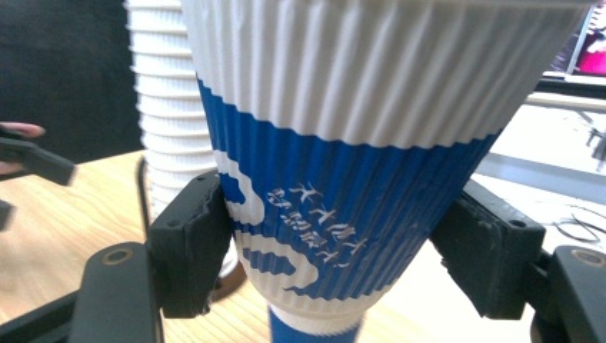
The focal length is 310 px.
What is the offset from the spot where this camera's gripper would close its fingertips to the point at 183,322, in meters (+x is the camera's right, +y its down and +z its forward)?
(-0.113, 0.126, 0.159)

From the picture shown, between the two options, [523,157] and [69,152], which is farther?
[523,157]

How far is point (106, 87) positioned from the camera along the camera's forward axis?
121.6 centimetres

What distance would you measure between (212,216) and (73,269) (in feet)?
1.115

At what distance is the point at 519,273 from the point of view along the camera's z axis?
69 millimetres

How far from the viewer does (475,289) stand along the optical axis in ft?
0.249

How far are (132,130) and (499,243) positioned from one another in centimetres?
151.2

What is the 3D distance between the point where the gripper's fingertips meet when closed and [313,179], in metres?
0.056

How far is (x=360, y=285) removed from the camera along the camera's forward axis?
7.8 centimetres

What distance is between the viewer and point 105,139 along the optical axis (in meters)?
1.269

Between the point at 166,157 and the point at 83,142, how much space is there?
4.001 feet

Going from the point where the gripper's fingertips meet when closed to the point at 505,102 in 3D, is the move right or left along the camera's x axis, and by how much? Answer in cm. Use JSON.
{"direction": "right", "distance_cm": 2.4}

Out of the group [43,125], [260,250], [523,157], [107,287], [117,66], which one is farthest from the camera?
[523,157]

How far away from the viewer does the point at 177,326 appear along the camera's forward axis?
267mm

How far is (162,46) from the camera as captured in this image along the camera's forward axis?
0.221m

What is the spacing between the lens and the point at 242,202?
69mm

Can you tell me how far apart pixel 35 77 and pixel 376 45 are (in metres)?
1.384

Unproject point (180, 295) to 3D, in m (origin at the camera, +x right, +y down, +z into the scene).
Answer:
(-0.027, 0.028, 0.069)

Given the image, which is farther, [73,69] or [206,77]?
[73,69]

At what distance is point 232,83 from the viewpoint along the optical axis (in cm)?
5.1

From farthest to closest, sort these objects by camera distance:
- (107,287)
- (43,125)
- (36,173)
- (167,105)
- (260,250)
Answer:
(43,125)
(36,173)
(167,105)
(260,250)
(107,287)

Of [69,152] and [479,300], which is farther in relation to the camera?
[69,152]

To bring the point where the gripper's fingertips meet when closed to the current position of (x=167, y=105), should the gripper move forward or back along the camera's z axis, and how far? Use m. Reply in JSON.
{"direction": "forward", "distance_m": 0.122}

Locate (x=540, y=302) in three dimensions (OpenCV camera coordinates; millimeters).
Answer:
(50, 28, 65)

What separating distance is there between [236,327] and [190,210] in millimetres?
237

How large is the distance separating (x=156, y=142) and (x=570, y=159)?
6.401 ft

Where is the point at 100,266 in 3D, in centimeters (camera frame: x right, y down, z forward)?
(-4.0, 1.9, 6.1)
